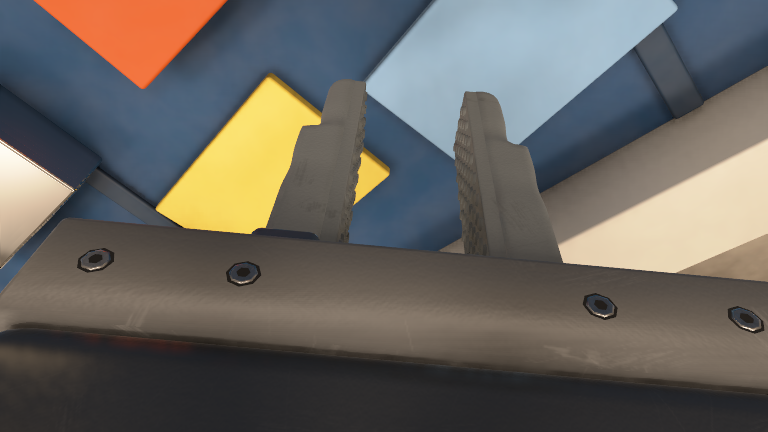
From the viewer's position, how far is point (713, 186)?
254 mm

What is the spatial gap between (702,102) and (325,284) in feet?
0.91

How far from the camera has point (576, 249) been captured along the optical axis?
28.4 centimetres

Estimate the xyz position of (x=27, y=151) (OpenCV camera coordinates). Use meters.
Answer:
(-0.196, -0.035, 0.284)

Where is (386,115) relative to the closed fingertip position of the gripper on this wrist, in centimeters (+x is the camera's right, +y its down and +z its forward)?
(-0.7, -2.6, 13.3)

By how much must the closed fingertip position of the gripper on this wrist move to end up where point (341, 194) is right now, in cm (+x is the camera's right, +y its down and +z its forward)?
(-1.8, 2.7, -5.0)

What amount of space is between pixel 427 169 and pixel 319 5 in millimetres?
113

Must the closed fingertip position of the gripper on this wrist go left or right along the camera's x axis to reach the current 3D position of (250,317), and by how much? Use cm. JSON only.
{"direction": "left", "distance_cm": 2.6}

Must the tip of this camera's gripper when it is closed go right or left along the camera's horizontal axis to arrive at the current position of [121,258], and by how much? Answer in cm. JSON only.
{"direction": "left", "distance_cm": 4.6}

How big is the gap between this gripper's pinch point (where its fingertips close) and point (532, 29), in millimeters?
125

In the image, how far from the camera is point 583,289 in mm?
75

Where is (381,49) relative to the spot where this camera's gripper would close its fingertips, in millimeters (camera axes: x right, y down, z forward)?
(-10, -55, 109)

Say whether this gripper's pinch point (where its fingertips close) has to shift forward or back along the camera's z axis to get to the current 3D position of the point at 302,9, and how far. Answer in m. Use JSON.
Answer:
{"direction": "forward", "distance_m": 0.098}

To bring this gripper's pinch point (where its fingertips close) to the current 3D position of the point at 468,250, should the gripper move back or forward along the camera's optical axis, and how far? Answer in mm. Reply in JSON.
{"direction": "back", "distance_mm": 42}

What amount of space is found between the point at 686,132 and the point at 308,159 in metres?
0.24

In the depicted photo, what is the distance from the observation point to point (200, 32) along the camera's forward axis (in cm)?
26.8

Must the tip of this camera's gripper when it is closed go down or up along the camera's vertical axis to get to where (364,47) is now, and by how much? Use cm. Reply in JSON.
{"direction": "up", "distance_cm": 5.6}

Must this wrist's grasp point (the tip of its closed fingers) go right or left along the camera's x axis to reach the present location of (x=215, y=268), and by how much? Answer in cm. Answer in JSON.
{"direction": "left", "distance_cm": 3.2}

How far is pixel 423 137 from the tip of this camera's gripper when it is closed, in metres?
0.14

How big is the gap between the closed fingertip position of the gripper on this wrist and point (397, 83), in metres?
0.12
